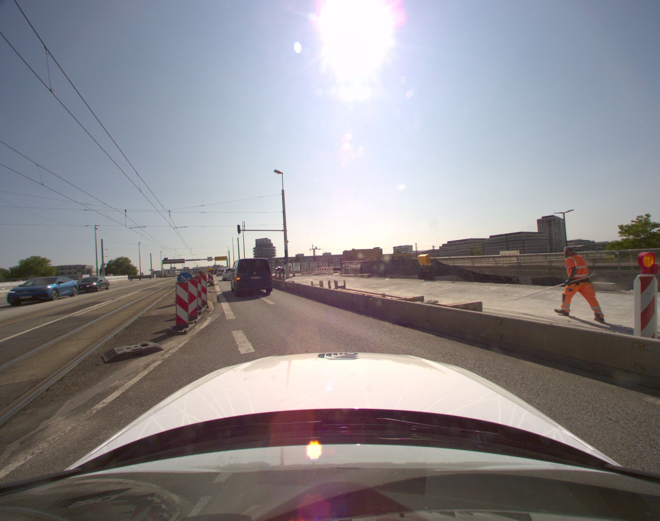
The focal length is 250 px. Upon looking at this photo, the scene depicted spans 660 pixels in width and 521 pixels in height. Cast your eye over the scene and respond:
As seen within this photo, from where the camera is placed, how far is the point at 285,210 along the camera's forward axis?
92.5 ft

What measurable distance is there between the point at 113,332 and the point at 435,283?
1366 centimetres

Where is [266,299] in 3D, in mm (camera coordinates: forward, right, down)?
(11146, -3064, 1818)

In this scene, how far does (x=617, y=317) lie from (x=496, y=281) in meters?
7.86

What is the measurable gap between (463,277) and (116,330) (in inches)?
629

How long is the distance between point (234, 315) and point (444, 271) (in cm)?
1324

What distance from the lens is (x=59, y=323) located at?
7.78 meters

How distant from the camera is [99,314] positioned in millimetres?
9013

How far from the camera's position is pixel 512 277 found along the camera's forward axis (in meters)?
12.6

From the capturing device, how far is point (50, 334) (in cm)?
625

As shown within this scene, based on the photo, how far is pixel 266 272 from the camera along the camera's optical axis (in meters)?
12.4

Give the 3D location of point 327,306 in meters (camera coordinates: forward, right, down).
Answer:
(8.86, -0.25, 1.66)

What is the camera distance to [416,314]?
5794 millimetres

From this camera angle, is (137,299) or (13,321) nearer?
(13,321)

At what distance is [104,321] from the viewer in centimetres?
763

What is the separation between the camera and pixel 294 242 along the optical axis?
28105mm

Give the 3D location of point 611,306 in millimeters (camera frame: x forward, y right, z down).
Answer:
(6681, 7495, 1281)

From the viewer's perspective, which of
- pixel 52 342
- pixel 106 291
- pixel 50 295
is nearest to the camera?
pixel 52 342

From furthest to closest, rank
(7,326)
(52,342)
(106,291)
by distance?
(106,291), (7,326), (52,342)

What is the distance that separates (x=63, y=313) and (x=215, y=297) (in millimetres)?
5508

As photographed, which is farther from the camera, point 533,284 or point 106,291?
point 106,291

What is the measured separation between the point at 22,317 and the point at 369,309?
1349 centimetres

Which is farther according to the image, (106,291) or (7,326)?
(106,291)
